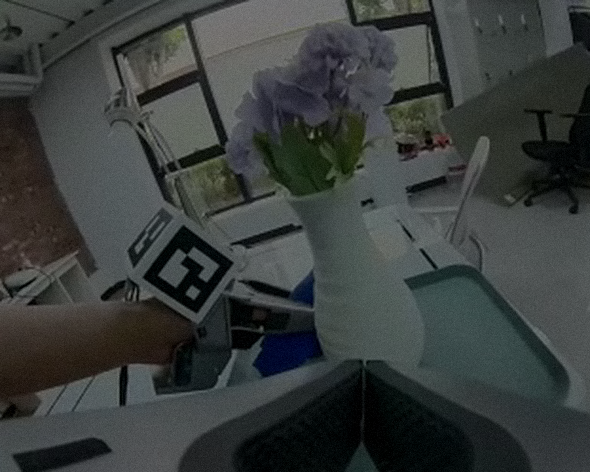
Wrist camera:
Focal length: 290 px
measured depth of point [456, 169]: 8 feet.
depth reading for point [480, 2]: 6 feet.
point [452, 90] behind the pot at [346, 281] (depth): 8 feet.
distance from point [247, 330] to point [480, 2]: 11 feet.
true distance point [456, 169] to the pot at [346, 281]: 10 feet.
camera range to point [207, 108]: 10 feet.
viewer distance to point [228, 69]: 9 feet.
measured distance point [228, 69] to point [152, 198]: 5 feet.
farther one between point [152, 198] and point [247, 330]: Point [152, 198].
